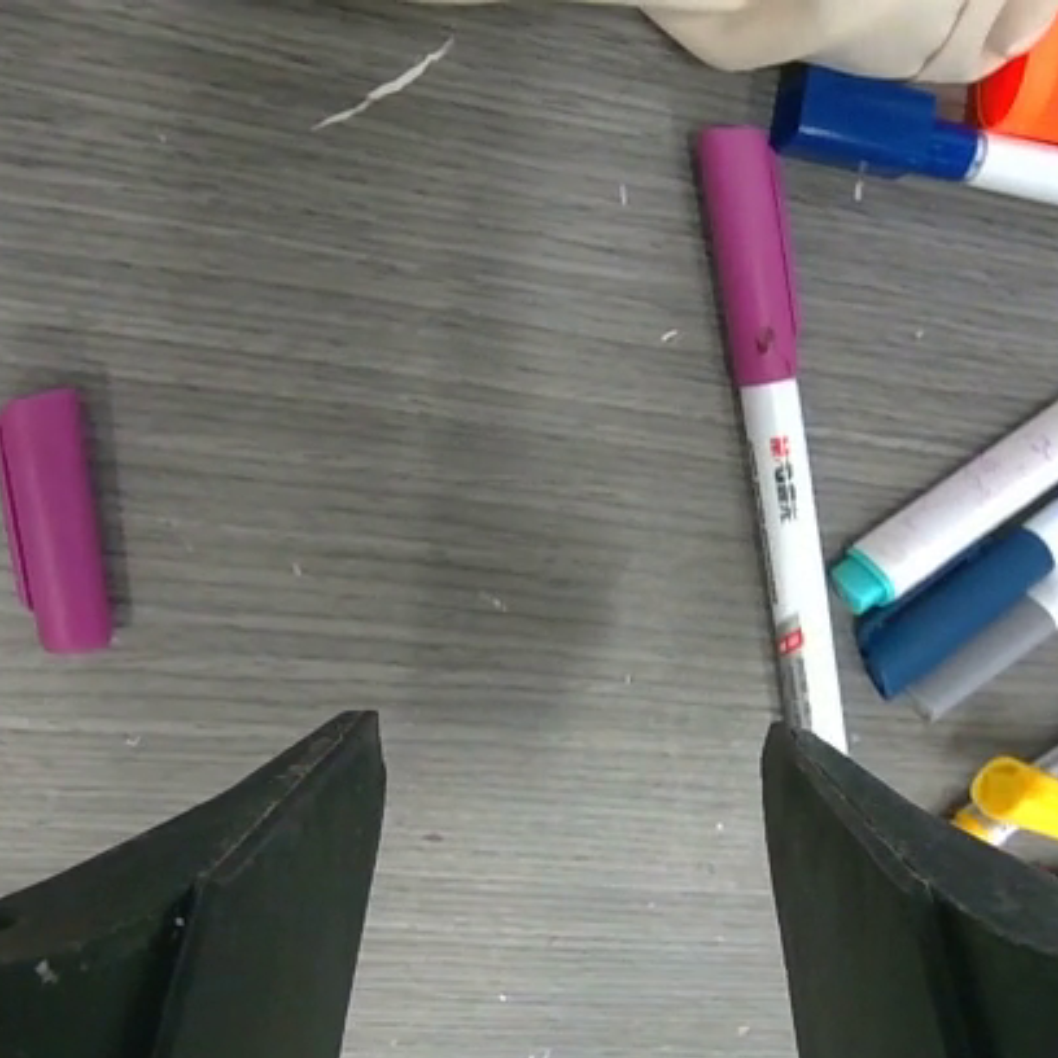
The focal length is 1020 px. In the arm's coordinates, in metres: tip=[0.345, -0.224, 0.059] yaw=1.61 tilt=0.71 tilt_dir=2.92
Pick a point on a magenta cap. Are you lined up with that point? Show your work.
Magenta cap: pixel (40, 442)
Where the gripper would land if it went straight down: (521, 673)
Error right in the image: about -0.077 m
Error up in the image: about 0.042 m
Image right, in the arm's axes = (cos(yaw), sin(yaw)) = (cos(1.61), sin(1.61)) = (-0.039, 0.999)
Image up, in the arm's axes = (-sin(yaw), cos(yaw)) = (-0.999, -0.039)
Move = error right * image right + error up * image up = -0.077 * (-0.039, 0.999) + 0.042 * (-0.999, -0.039) = (-0.039, -0.079) m
Target = tip + move = (0.345, -0.224) + (-0.039, -0.079) = (0.306, -0.303) m
Length of the move = sqrt((-0.039)^2 + (-0.079)^2) = 0.088 m
Lined up (within 0.02 m)? 0.088 >= 0.02, so no
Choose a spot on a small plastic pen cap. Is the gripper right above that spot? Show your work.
Small plastic pen cap: pixel (833, 117)
Where the gripper would land if it went straight down: (521, 673)
Error right in the image: about 0.048 m
Error up in the image: about 0.095 m
Image right, in the arm's axes = (cos(yaw), sin(yaw)) = (cos(1.61), sin(1.61)) = (-0.039, 0.999)
Image up, in the arm's axes = (-sin(yaw), cos(yaw)) = (-0.999, -0.039)
Move = error right * image right + error up * image up = 0.048 * (-0.039, 0.999) + 0.095 * (-0.999, -0.039) = (-0.097, 0.044) m
Target = tip + move = (0.345, -0.224) + (-0.097, 0.044) = (0.248, -0.180) m
Length of the move = sqrt((-0.097)^2 + 0.044^2) = 0.107 m
Lined up (within 0.02 m)? 0.107 >= 0.02, so no
